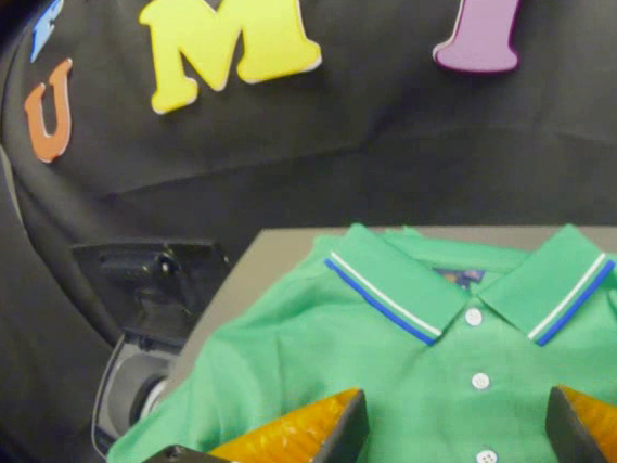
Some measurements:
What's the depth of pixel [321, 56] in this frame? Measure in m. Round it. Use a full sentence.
From the viewpoint of this photo, pixel [321, 56] is 0.53 m away.
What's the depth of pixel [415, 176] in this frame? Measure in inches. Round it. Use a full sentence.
From where the picture was taken, pixel [415, 176] is about 24 in away.
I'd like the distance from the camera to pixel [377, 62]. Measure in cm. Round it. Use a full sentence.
Pixel [377, 62] sits 51 cm from the camera.
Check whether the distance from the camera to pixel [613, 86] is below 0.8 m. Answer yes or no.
Yes
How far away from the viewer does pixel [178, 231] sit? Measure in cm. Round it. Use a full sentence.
The camera is separated from pixel [178, 231] by 87 cm.
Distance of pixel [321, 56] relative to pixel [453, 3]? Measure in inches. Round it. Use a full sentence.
The 3D distance between pixel [453, 3] and pixel [321, 56] comes to 9 in.
